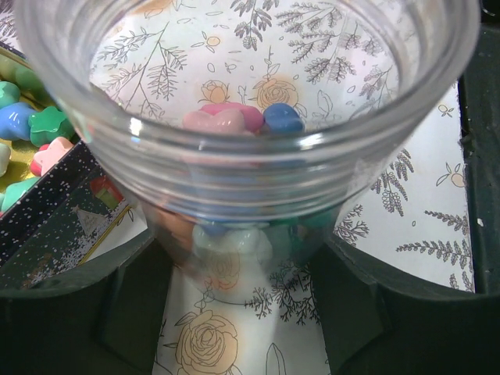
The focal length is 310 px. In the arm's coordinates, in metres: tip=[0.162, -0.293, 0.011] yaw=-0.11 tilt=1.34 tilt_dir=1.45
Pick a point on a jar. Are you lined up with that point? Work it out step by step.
Jar: pixel (370, 46)
Going straight down, the gripper lands at: (240, 230)
Offset right in the picture ≈ 0.091 m
Offset up in the picture ≈ 0.136 m
Picture right, in the arm's axes = (cos(yaw), sin(yaw)) = (cos(-0.11), sin(-0.11)) = (0.994, -0.110)
Picture up, in the arm's axes = (-sin(yaw), cos(yaw)) = (0.110, 0.994)
Move = offset right × picture right + offset up × picture up = 0.091 × (0.994, -0.110) + 0.136 × (0.110, 0.994) = (0.105, 0.125) m
Goal = tip + move = (0.162, -0.293) + (0.105, 0.125) = (0.267, -0.168) m
Distance to move = √(0.105² + 0.125²) = 0.163 m
Lined up (within 0.02 m)? 0.163 ≥ 0.02, so no
